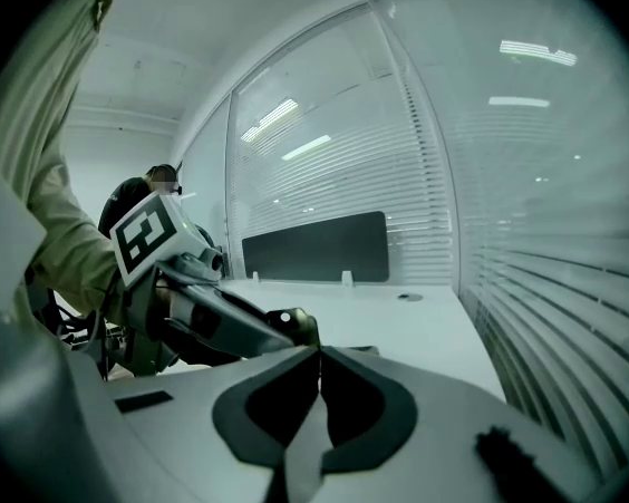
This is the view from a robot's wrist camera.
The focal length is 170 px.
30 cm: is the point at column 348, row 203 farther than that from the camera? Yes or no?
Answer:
Yes
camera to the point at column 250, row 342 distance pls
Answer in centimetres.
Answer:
11.7 cm
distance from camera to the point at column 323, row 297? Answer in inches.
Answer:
20.9 in
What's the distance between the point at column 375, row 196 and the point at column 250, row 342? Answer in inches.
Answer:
23.7 in
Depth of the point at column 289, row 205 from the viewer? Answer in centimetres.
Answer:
81.6 cm
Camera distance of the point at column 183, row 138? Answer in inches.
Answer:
79.3 in
